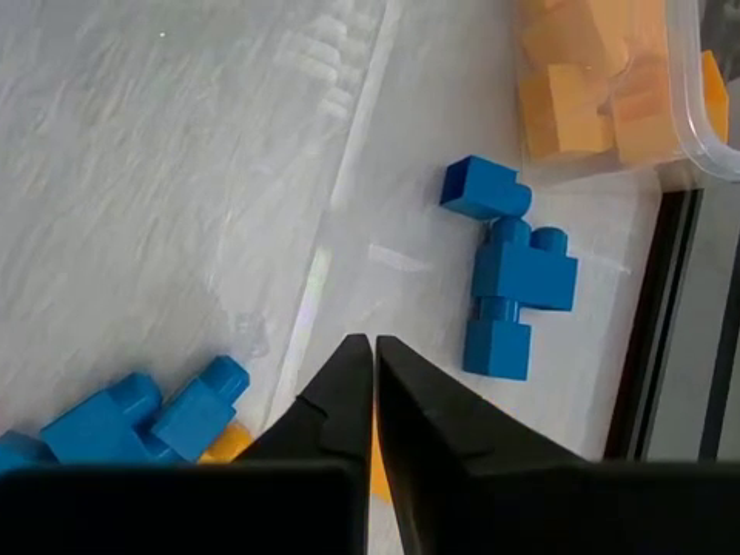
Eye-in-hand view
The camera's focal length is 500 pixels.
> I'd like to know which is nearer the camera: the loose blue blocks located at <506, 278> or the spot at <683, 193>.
loose blue blocks located at <506, 278>
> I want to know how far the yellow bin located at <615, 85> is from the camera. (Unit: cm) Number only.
32.4
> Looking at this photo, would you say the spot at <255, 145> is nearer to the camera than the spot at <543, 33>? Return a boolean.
true
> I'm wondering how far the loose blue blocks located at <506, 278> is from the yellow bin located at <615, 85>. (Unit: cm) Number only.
13.6
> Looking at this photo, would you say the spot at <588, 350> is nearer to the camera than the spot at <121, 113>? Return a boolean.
false
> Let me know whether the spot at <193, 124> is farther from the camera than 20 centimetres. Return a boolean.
true
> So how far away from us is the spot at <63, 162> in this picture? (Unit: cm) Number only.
28.1
